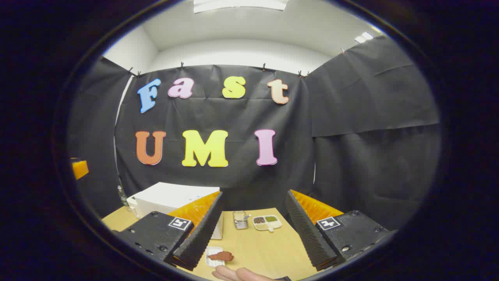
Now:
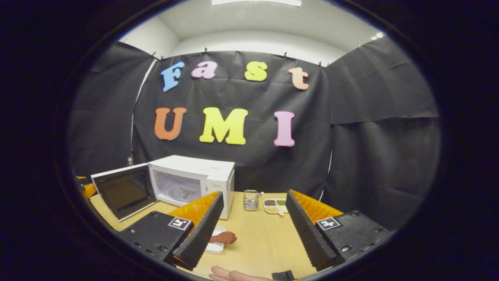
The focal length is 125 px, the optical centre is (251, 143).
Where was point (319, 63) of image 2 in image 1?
[299, 72]
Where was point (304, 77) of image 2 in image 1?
[283, 90]
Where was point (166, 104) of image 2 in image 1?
[145, 127]
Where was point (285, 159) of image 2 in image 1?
[270, 176]
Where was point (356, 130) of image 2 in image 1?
[338, 142]
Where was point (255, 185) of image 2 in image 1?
[242, 207]
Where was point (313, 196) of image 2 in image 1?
hidden
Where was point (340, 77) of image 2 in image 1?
[321, 87]
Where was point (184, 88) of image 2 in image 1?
[162, 109]
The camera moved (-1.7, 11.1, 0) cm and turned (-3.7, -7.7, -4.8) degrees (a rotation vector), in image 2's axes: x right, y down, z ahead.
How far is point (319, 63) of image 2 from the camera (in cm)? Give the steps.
Match in image 1: (299, 72)
Lens distortion: too large to triangulate
Estimated depth ≈ 88.5 cm
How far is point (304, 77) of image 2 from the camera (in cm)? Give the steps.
Match in image 1: (283, 90)
Lens distortion: too large to triangulate
Estimated depth ≈ 90.2 cm
